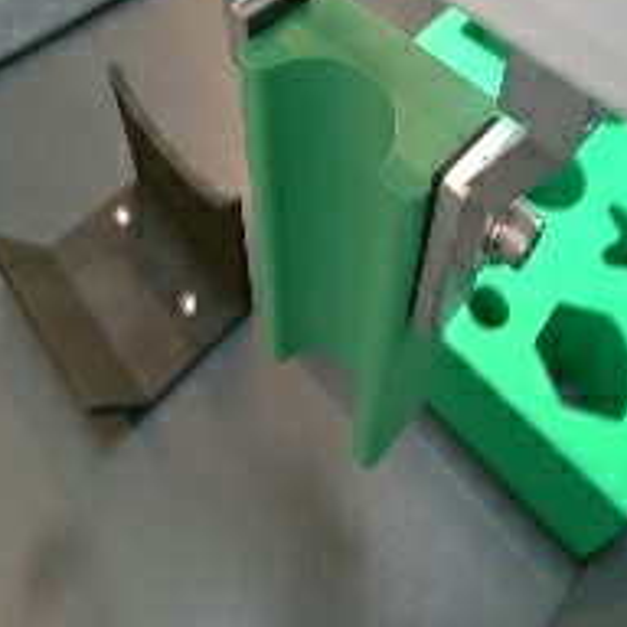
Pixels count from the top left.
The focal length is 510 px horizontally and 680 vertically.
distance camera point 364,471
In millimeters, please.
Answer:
279 millimeters
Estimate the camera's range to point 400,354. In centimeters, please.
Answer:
15.8 centimeters
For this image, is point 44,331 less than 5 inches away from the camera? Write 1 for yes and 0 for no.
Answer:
0
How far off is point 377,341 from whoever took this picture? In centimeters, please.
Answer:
15.0 centimeters
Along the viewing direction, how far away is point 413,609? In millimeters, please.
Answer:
248 millimeters
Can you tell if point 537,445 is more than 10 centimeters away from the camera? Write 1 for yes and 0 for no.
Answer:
1
